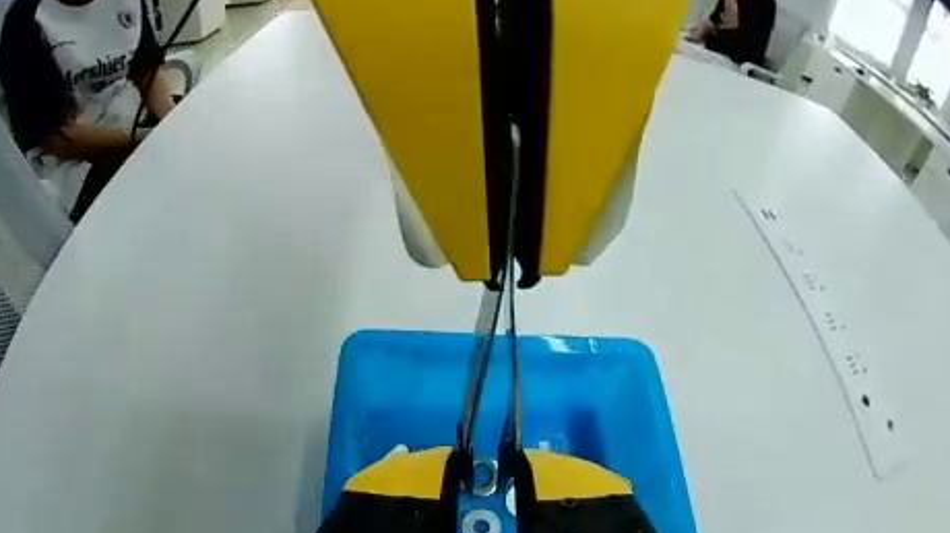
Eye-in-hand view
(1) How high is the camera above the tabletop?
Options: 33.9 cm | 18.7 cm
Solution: 18.7 cm
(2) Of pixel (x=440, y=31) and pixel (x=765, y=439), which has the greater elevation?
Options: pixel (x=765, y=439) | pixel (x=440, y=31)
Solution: pixel (x=440, y=31)
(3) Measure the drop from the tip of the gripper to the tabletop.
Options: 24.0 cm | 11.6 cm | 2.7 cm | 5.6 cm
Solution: 5.6 cm
